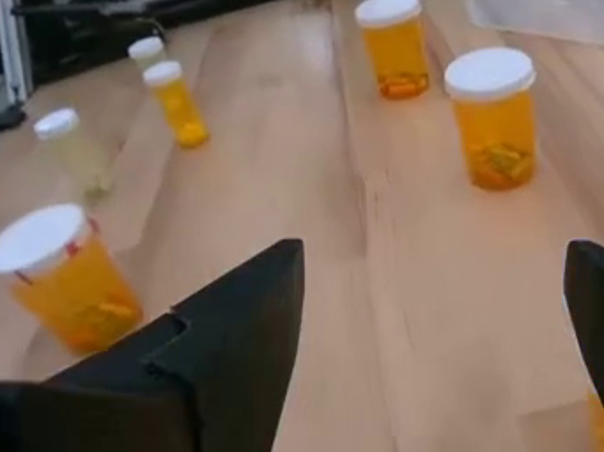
<question>How far to the left or right of where the gripper is pointing is the cap seen at (27,247)?</question>
<answer>Left by 0.169 m</answer>
<question>Give me the depth of the cap seen at (27,247).</question>
<answer>0.250 m</answer>
<question>How far ahead along the tool axis is the pale amber medicine bottle seen at (491,77) from the TCP?</question>
<answer>0.187 m</answer>
<question>Is the pale amber medicine bottle seen at (491,77) to your left, gripper-wise?</question>
<answer>No</answer>
